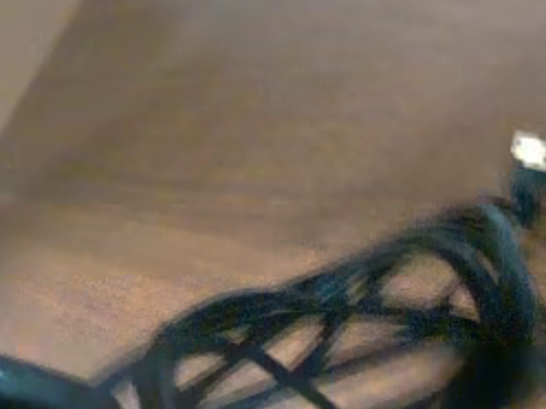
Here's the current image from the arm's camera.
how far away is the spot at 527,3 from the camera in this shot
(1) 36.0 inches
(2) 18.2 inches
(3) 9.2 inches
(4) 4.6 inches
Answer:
2
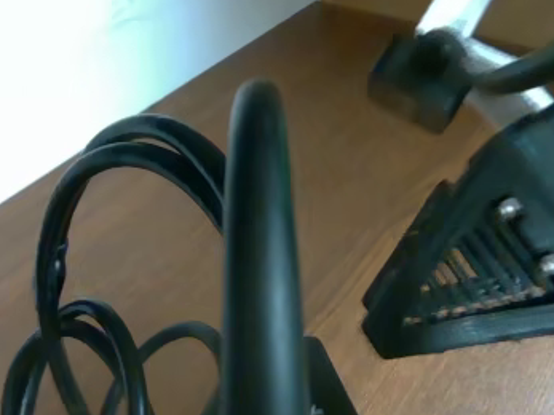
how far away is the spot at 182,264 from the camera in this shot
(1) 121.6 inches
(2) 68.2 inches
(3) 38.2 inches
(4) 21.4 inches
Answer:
4
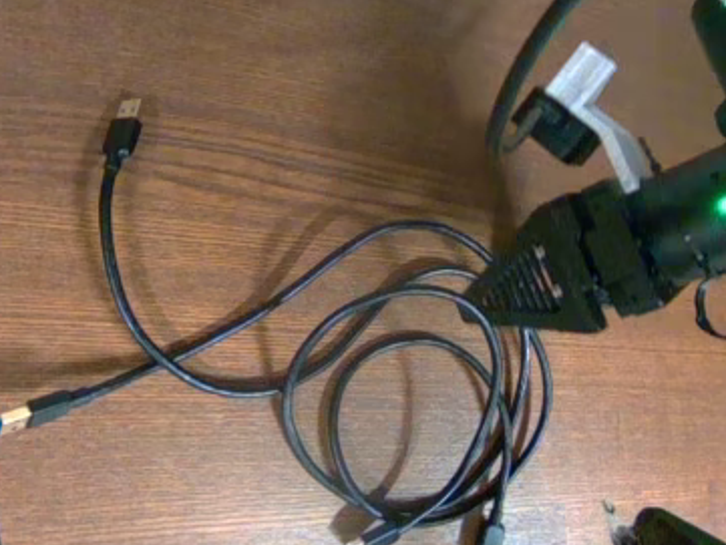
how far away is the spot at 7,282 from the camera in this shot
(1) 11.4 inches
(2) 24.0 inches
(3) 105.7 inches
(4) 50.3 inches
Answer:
1
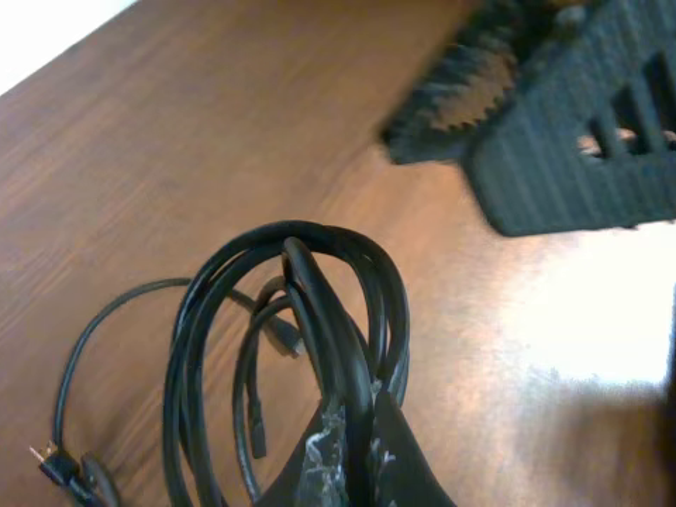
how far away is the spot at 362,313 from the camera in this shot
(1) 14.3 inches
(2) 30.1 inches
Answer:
1
